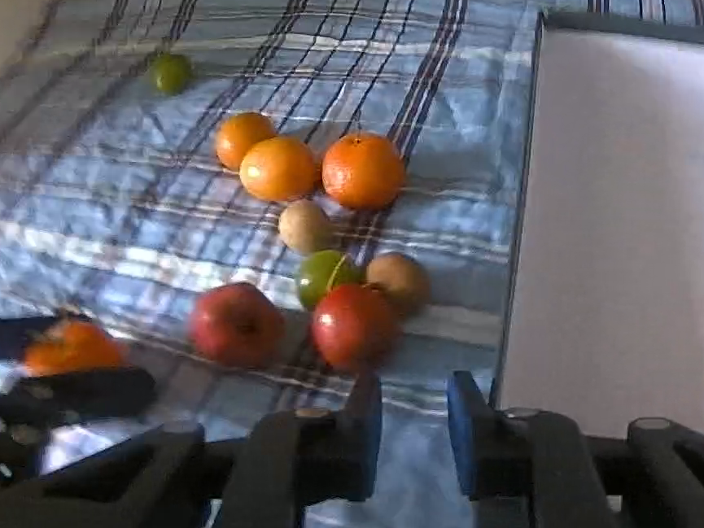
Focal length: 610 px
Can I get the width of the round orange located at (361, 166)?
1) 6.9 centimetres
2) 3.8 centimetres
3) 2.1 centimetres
2)

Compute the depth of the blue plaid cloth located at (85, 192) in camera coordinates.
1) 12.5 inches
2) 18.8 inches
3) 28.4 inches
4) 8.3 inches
1)

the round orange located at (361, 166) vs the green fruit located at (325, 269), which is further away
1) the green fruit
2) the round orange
2)

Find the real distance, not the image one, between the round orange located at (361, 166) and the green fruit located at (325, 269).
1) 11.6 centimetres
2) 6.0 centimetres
2)

